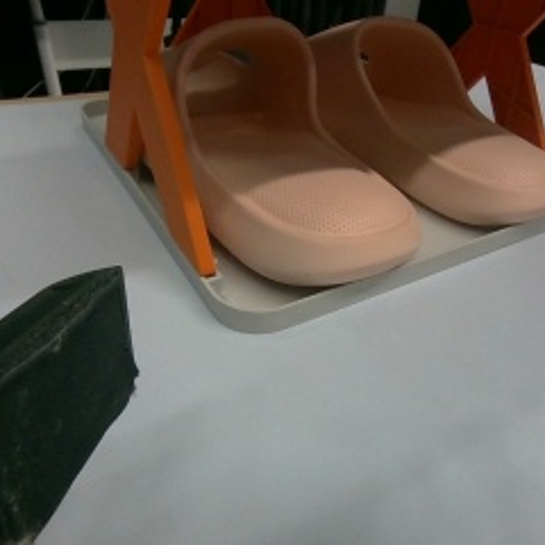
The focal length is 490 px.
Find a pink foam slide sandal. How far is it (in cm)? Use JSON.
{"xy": [400, 114], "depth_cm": 31.3}
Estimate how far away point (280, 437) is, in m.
0.16
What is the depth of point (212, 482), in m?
0.15
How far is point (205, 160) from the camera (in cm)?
23.4
